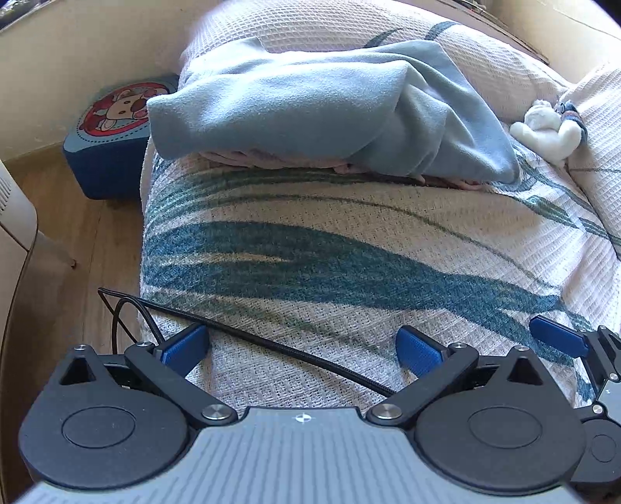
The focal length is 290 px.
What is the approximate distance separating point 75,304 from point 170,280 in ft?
1.77

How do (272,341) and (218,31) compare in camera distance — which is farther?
(218,31)

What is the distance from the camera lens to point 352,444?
5.1 centimetres

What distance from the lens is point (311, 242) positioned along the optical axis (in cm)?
15.9

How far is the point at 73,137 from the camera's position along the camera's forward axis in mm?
403

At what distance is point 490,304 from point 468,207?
7.4 cm

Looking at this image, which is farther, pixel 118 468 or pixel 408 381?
pixel 408 381

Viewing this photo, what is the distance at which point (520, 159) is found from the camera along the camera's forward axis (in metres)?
0.26

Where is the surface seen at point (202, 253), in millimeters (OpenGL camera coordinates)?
(-57, 3, -159)

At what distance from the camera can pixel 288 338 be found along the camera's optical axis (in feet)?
0.45

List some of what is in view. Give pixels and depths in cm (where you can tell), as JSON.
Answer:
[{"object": "cream waffle bedspread", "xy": [349, 252], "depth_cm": 15.9}, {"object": "crumpled light-blue garment", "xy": [322, 113], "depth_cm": 13.1}, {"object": "blue cartoon stool", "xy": [109, 136], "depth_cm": 41.2}, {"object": "black cable", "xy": [242, 335]}, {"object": "white plush toy", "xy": [543, 130]}]

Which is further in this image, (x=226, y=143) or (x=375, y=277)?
(x=375, y=277)

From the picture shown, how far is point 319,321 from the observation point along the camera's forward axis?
142 millimetres

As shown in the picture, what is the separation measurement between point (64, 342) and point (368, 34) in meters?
0.76

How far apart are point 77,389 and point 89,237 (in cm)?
68.6

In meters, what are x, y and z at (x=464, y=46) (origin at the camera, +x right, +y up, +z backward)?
(0.247, 0.324, -0.301)

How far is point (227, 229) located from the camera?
0.533 feet

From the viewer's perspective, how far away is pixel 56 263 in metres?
0.52
